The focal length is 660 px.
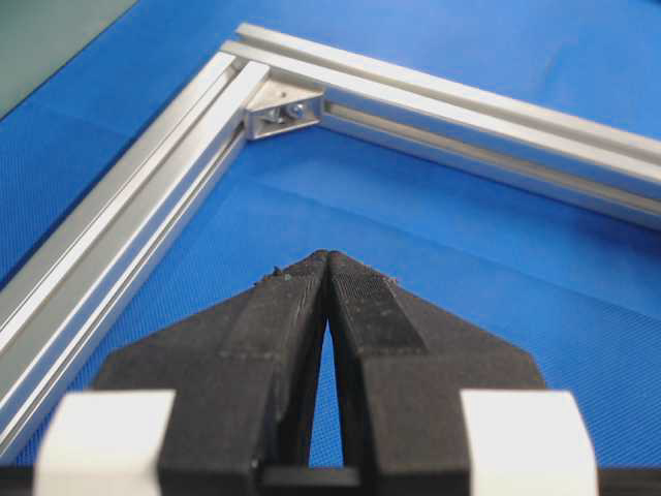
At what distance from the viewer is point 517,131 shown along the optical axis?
29.4 cm

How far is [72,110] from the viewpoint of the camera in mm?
336

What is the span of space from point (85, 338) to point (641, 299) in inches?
8.74

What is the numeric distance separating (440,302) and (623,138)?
11.2 cm

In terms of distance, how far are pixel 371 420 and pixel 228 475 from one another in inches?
0.63

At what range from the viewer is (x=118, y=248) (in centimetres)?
24.5

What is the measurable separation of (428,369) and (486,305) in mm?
200

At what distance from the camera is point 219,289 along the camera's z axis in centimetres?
26.6

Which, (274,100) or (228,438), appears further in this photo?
(274,100)

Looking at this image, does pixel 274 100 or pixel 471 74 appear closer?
pixel 274 100

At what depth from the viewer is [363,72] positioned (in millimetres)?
324

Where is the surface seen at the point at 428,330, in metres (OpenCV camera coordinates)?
(0.015, 0.012, 0.090)

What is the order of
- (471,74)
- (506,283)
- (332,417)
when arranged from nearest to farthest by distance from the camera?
(332,417) < (506,283) < (471,74)

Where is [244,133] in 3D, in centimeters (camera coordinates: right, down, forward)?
(-3.7, -5.4, 32.2)

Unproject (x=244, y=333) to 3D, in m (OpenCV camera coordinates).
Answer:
(-0.010, 0.012, 0.089)

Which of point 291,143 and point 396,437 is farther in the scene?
point 291,143

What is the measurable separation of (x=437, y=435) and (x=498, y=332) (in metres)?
0.202

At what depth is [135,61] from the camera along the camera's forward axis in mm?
366

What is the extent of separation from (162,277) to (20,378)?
75 mm

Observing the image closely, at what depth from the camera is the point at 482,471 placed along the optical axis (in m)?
0.062

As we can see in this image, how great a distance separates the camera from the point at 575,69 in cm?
38.4

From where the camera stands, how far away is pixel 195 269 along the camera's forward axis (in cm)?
27.2

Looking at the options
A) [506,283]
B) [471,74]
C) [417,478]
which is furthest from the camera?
[471,74]
